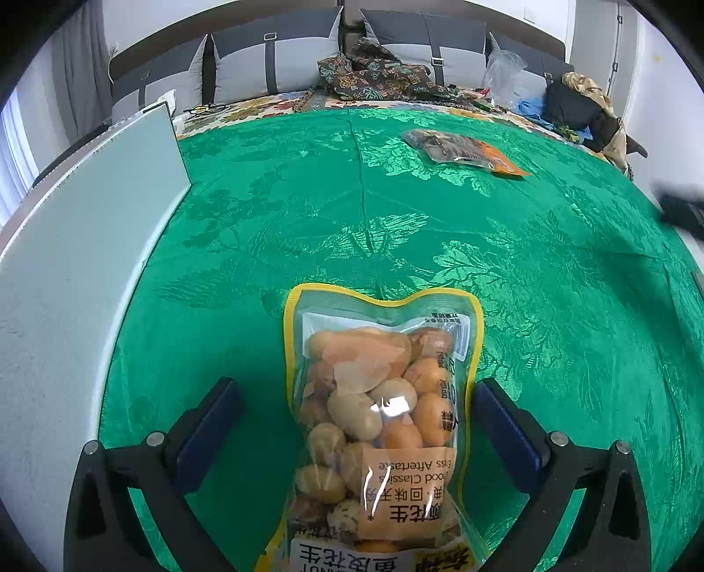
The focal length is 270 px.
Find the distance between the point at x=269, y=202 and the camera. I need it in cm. 18.9cm
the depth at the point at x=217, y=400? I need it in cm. 8.2cm
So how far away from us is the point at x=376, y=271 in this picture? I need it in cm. 14.7cm
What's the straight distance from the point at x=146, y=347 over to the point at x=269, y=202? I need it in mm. 135mm
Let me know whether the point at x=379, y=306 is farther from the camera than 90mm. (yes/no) yes
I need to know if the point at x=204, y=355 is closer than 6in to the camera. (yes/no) yes
